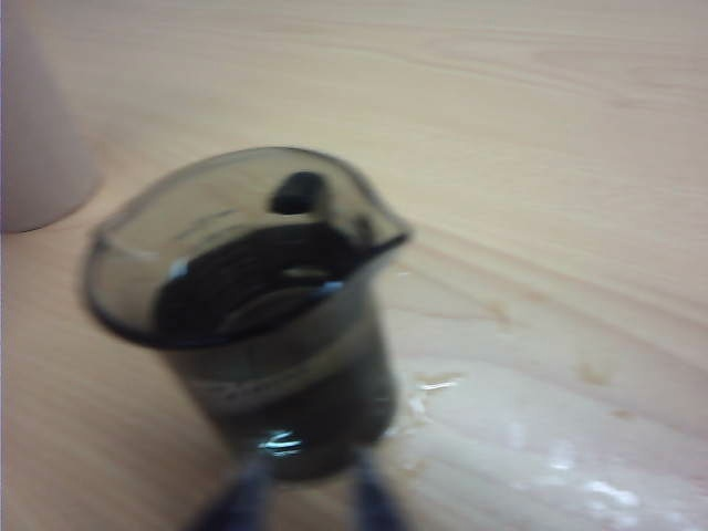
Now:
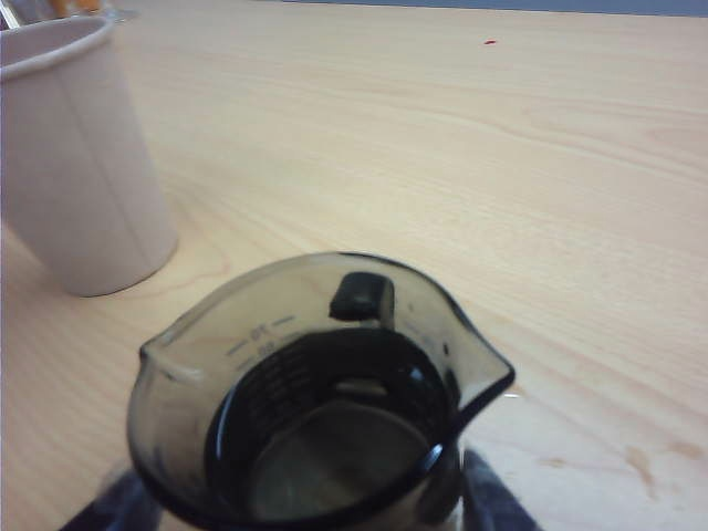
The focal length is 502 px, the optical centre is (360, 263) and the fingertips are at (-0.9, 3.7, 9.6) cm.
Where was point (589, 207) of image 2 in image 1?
[477, 121]
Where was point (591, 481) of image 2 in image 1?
[458, 326]
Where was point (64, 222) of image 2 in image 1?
out of view
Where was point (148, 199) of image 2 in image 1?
[65, 134]
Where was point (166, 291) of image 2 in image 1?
[93, 221]
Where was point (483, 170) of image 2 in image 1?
[389, 96]
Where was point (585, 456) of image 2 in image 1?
[456, 310]
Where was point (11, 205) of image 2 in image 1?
out of view
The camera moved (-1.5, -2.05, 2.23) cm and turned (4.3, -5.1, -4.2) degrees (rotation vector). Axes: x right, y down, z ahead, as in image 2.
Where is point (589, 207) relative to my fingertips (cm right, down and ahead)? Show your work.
In image 1: (477, 121)
Lens distortion: small
Corrected for the turn = (477, 121) rotated by (-4.3, 5.1, 4.2) degrees = (532, 168)
Parallax in x = 532 - 589 = -57 px
Pixels from centre = 532 - 360 = 172 px
Depth = (focal length * move right - pixels from centre * move ahead) / parallax = (502 * (-1.5) - 172 * 2.23) / (-57) = (-753 - 383.56) / (-57) = -1136.56 / (-57) = 19.9 cm
Right of the camera = (x - centre x) * depth / focal length = (589 - 360) * 19.9 / 502 = 9.1 cm
Down from the camera = (y - centre y) * depth / focal length = (207 - 263) * 19.9 / 502 = -2.2 cm
From the fingertips = (right, down, depth) - fingertips = (9.1, -2.2, 19.9) - (-0.9, 3.7, 9.6) = (10.0, -5.9, 10.3) cm
Is that point where the fingertips would close? no
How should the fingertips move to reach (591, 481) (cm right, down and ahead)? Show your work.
In image 1: (458, 326)
Lens distortion: small
Corrected for the turn = (458, 326) rotated by (-4.3, 5.1, 4.2) degrees = (500, 375)
Parallax in y = 375 - 481 = -106 px
Pixels from centre = 375 - 263 = 112 px
Depth = (focal length * move down - pixels from centre * move ahead) / parallax = (502 * (-2.05) - 112 * 2.23) / (-106) = (-1029.1 - 249.76) / (-106) = -1278.86 / (-106) = 12.1 cm
Right of the camera = (x - centre x) * depth / focal length = (591 - 360) * 12.1 / 502 = 5.6 cm
Down from the camera = (y - centre y) * depth / focal length = (481 - 263) * 12.1 / 502 = 5.3 cm
From the fingertips = (right, down, depth) - fingertips = (5.6, 5.3, 12.1) - (-0.9, 3.7, 9.6) = (6.5, 1.6, 2.5) cm
Is that point where the fingertips would close? no
